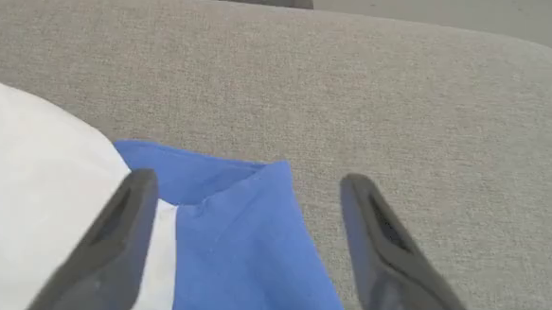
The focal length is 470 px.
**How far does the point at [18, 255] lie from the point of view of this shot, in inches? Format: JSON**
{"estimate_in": 7.4}

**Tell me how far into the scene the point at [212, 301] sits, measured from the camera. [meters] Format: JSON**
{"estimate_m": 0.194}

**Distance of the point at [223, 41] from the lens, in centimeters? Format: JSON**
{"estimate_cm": 30.3}

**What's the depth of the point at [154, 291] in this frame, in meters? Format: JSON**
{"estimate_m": 0.189}

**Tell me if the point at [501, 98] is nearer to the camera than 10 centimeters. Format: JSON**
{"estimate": false}

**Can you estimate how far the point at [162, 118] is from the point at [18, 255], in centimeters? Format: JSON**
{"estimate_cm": 10.3}

